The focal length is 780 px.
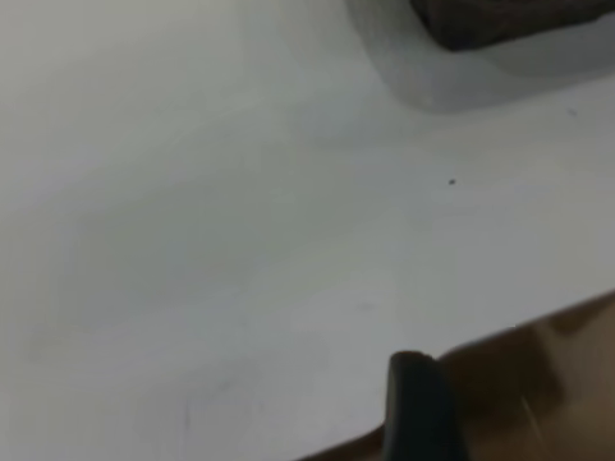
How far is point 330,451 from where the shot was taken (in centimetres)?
41.1

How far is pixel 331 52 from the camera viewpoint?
482mm

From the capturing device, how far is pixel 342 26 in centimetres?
48.8

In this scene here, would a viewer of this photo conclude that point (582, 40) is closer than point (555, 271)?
No

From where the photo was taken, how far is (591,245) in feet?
1.472

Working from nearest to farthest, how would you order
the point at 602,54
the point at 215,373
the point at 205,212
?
the point at 215,373
the point at 205,212
the point at 602,54

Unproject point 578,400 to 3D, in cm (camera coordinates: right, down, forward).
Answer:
(43.7, 27.6, 129.6)

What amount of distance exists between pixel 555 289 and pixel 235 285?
176mm

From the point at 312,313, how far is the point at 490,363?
94.4cm

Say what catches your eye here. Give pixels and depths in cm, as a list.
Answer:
- basket (472, 10): 38.8 cm

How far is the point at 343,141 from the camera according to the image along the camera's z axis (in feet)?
1.520

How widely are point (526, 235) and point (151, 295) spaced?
0.213 m

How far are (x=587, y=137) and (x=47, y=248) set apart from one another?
0.318 metres

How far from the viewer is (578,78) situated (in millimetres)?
482

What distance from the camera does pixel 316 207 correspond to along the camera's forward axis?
450mm

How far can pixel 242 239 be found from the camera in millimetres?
442

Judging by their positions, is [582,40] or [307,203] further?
[582,40]

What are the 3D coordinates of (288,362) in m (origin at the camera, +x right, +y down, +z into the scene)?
(-0.010, 0.071, 0.421)
